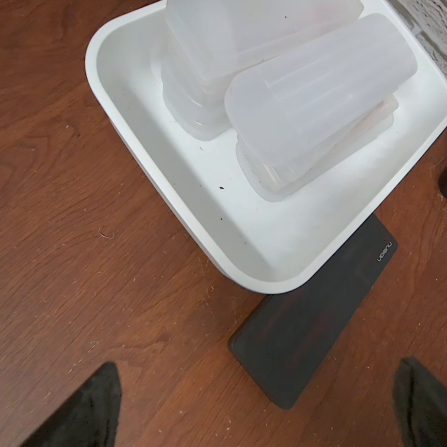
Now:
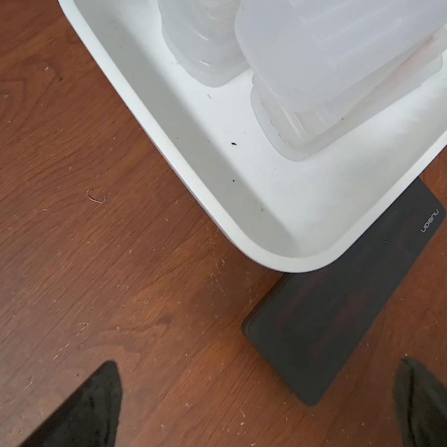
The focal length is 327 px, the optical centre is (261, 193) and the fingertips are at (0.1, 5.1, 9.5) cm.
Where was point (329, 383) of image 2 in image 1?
[300, 392]
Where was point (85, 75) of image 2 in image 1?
[98, 132]
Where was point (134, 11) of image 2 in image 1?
[140, 80]
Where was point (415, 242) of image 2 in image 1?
[372, 269]
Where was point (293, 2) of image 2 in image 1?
[269, 84]
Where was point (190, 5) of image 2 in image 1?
[188, 79]
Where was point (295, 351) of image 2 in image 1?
[273, 362]
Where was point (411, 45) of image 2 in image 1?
[363, 112]
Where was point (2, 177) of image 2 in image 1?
[28, 218]
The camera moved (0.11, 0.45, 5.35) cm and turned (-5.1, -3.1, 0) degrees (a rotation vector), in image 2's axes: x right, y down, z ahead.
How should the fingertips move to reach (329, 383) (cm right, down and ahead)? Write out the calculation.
In image 1: (300, 392)
Lens distortion: small, but non-square pixels can throw off triangulation
Depth ≈ 22.6 cm
Right of the camera ≈ 4.7 cm
Down from the camera ≈ 12.2 cm
Offset = (right, down, depth) - fingertips = (4.7, 12.2, 22.6) - (0.1, 5.1, 9.5) = (4.6, 7.1, 13.1) cm
Would closing now pinch that exact spot? no
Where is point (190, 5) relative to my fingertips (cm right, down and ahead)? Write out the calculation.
In image 1: (188, 79)
Lens distortion: small
Without the rotation = (188, 79) rotated by (5.1, 3.1, 0) degrees = (204, 47)
Parallax in y = 47 - 5 = 42 px
Pixels from centre = 47 - 193 = -146 px
Depth = (focal length · move down - pixels from centre · move ahead) / parallax = (327 · 0.45 - (-146) · 5.35) / 42 = (147.15 - (-781.1)) / 42 = 928.25 / 42 = 22.1 cm
Right of the camera ≈ -4.8 cm
Down from the camera ≈ -11.9 cm
Offset = (right, down, depth) - fingertips = (-4.8, -11.9, 22.1) - (0.1, 5.1, 9.5) = (-4.9, -17.0, 12.6) cm
Would closing now pinch that exact spot? no
